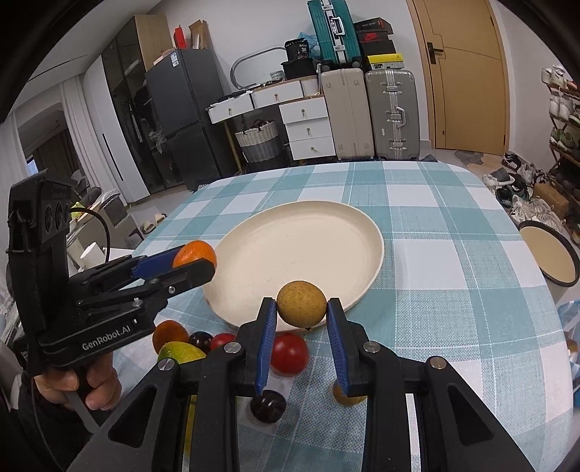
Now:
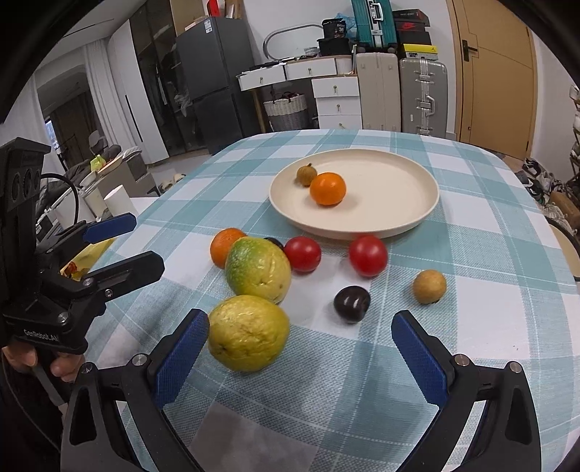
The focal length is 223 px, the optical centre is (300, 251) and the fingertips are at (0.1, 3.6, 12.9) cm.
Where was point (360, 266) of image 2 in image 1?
[279, 368]
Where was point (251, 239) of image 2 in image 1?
[172, 344]
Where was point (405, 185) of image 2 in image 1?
[351, 243]
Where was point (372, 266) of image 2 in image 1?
[293, 365]
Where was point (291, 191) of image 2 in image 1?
[233, 263]
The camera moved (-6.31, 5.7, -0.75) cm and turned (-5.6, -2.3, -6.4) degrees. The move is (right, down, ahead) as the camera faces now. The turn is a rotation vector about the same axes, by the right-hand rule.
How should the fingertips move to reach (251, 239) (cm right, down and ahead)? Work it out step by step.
Match in image 1: (172, 344)
Lens distortion: too large to triangulate
Depth ≈ 15.3 cm
Right of the camera = (x − centre x) × depth ÷ focal length = (251 − 300) × 15.3 ÷ 223 = -3.4 cm
Down from the camera = (y − centre y) × depth ÷ focal length = (239 − 251) × 15.3 ÷ 223 = -0.8 cm
From the fingertips = (right, down, depth) − fingertips = (-3.4, -0.8, 15.3) − (0.1, 3.6, 12.9) = (-3.5, -4.4, 2.4) cm
Between the fingers? no
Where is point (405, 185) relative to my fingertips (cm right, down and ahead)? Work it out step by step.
Match in image 1: (351, 243)
Lens distortion: too large to triangulate
Depth ≈ 25.0 cm
Right of the camera ≈ 13.3 cm
Down from the camera ≈ -8.3 cm
From the fingertips = (right, down, depth) − fingertips = (13.3, -8.3, 25.0) − (0.1, 3.6, 12.9) = (13.2, -11.9, 12.1) cm
Between the fingers? no
